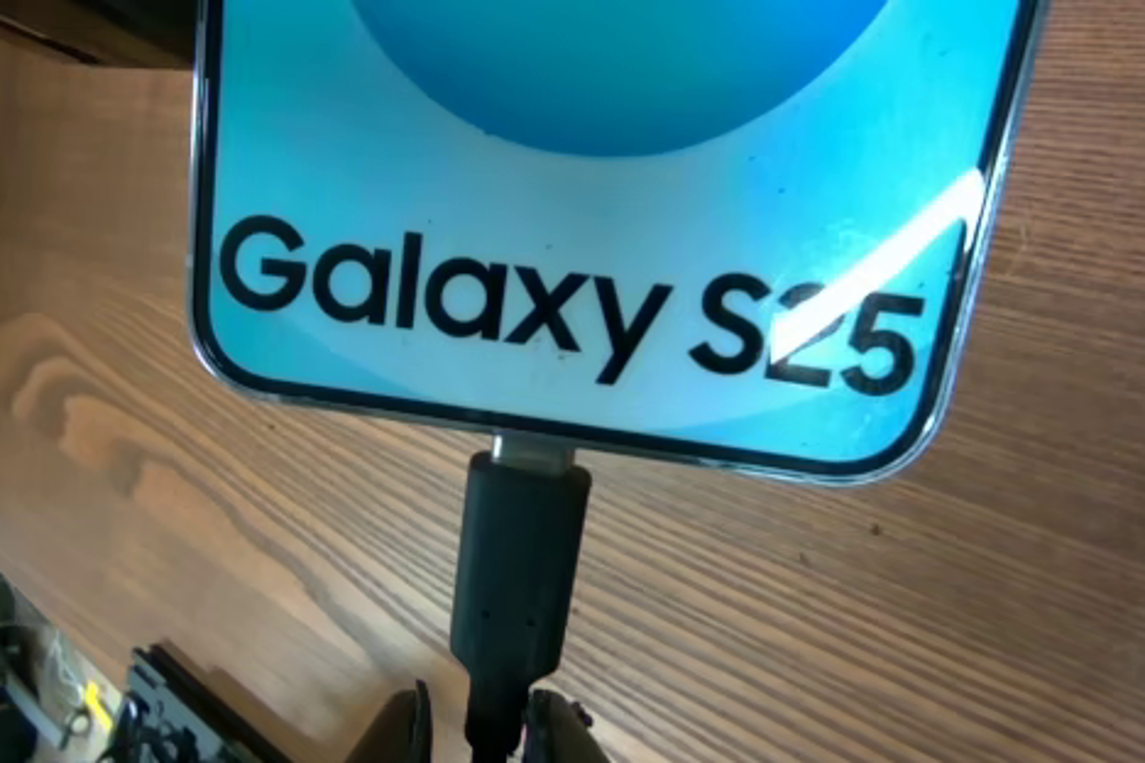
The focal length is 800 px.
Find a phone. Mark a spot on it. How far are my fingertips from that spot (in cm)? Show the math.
Where the fingertips would meet: pixel (477, 729), depth ≈ 9.5 cm
Phone: pixel (593, 221), depth ≈ 6.8 cm
Ahead = object depth - fingertip depth = 6.8 - 9.5 = -2.7 cm
Right of the fingertips ≈ 1.0 cm
Down from the fingertips ≈ -5.3 cm
Straight-line distance = √(ahead² + right² + down²) = √((-2.7)² + 1.0² + (-5.3)²) = 6.0 cm
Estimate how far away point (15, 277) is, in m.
0.708
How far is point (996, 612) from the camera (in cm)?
26.1
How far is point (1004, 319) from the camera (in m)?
0.263
